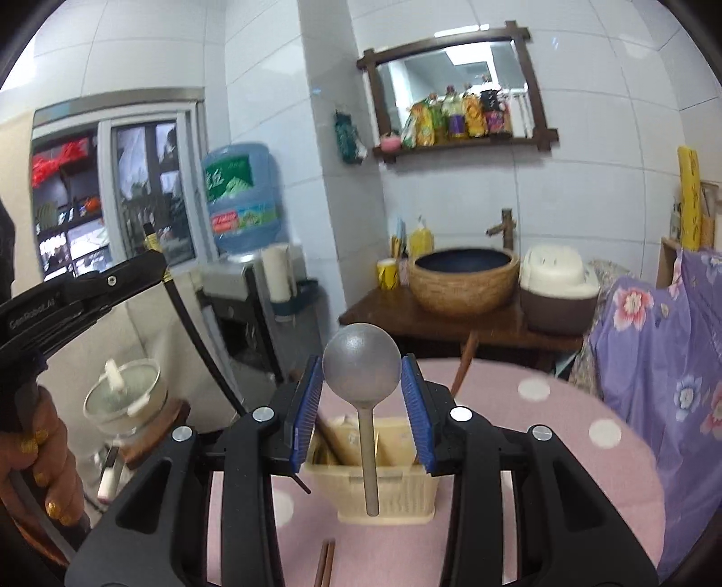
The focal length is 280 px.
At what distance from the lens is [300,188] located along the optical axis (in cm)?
92.8

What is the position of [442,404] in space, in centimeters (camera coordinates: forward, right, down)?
(8.3, 2.7, 3.7)

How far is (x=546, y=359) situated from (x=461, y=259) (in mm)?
497

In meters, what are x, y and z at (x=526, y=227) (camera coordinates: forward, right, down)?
(0.939, 0.649, -0.251)

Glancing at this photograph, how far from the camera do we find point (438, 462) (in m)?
0.061

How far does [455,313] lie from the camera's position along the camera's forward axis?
79.3 cm

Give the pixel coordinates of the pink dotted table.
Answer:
[564,434]

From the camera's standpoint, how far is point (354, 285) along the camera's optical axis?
1053mm

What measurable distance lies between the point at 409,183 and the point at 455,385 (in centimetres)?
104.4

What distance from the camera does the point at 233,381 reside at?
112.7 cm

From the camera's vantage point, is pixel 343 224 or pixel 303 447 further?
pixel 343 224

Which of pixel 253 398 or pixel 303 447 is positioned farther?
pixel 253 398

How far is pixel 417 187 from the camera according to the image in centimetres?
111.2

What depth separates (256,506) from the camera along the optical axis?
0.138ft

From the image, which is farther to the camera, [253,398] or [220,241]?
[253,398]

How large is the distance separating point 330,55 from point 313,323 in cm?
112.6

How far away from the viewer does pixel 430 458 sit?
0.064 m

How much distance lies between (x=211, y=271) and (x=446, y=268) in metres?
0.869

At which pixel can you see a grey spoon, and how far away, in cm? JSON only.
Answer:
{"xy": [362, 375], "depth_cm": 11.7}
